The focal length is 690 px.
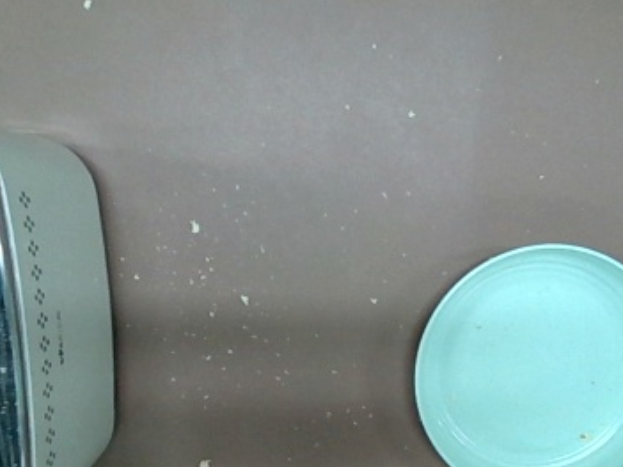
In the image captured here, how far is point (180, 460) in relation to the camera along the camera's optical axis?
0.53 meters

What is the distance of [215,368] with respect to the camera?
524 mm

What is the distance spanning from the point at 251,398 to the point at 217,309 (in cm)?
7.4

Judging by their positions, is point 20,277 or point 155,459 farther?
point 155,459

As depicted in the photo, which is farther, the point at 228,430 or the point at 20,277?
the point at 228,430

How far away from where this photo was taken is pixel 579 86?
20.39 inches

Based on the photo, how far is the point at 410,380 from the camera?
1.729 ft

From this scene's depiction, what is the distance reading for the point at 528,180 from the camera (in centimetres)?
52.1

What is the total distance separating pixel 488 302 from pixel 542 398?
8.9 cm

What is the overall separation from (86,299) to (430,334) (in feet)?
0.81

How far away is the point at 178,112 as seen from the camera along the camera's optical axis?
1.688ft

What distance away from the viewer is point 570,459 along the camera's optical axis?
0.53 metres

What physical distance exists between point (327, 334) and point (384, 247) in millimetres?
79

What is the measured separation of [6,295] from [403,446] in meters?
0.32

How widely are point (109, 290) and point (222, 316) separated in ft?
0.29

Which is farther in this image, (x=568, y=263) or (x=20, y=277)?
(x=568, y=263)

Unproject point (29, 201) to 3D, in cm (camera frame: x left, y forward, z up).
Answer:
(15.2, 37.4, 1.7)

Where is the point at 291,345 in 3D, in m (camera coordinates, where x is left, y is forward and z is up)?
(0.015, 0.524, -0.086)

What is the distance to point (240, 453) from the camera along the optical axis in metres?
0.53

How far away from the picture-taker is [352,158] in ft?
1.70

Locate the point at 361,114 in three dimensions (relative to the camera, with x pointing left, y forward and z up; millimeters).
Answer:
(-37, 517, 87)
